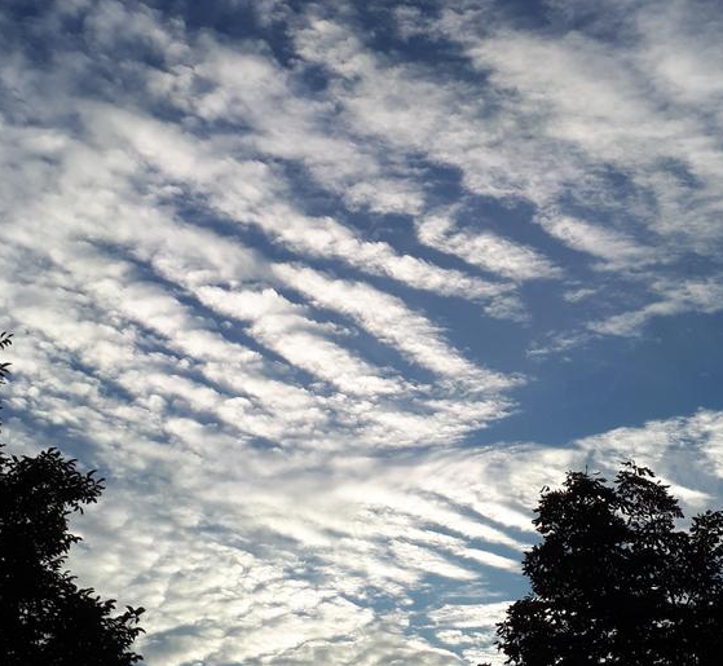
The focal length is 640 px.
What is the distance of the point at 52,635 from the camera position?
16.6 meters

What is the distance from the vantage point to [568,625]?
20.6 metres

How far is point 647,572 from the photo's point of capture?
68.0 ft

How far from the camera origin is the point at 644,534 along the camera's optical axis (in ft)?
70.8

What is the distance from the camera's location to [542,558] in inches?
875

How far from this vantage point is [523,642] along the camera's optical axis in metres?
21.1

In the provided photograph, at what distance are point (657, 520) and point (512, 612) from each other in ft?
20.1

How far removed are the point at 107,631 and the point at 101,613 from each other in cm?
53

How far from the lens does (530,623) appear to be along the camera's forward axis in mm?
21280

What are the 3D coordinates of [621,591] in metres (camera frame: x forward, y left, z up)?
(20.28, -8.64, -8.61)

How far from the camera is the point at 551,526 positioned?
22.6 m

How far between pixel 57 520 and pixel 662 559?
19.0 meters

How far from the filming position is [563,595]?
21349 mm

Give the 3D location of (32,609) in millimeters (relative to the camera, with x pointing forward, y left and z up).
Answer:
(16608, 8355, -7109)

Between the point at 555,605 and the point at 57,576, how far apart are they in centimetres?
1557

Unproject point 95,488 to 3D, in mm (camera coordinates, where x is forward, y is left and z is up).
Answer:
(19209, 7768, -4605)
